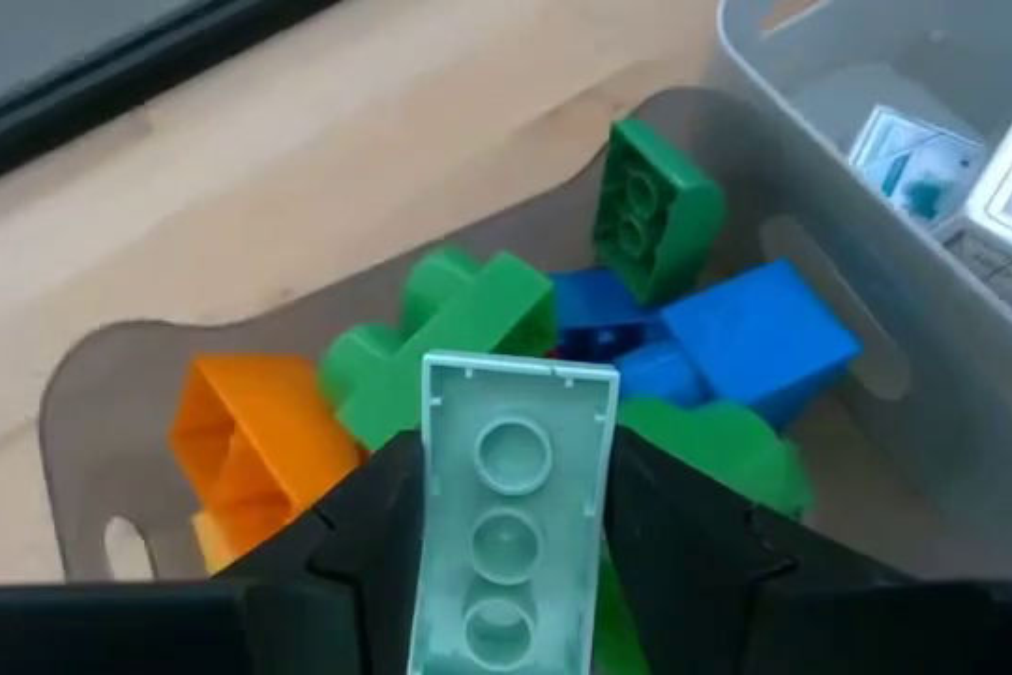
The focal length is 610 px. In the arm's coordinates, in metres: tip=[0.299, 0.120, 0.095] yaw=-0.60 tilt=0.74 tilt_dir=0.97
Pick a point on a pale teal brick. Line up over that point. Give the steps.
Pale teal brick: pixel (512, 507)
Going straight down, the gripper lands at: (505, 450)
Offset right in the image ~ 0.001 m
Offset up in the image ~ -0.010 m
Image right, in the arm's axes = (cos(yaw), sin(yaw)) = (cos(-0.60), sin(-0.60)) = (0.825, -0.565)
Image up, in the arm's axes = (-sin(yaw), cos(yaw)) = (0.565, 0.825)
Move = offset right * image right + offset up * image up = 0.001 * (0.825, -0.565) + (-0.010) * (0.565, 0.825) = (-0.005, -0.009) m
New position = tip + move = (0.299, 0.120) + (-0.005, -0.009) = (0.294, 0.111) m
Length of the move = sqrt((-0.005)**2 + (-0.009)**2) = 0.010 m
Lined up already (within 0.02 m)? 0.010 < 0.02, so yes
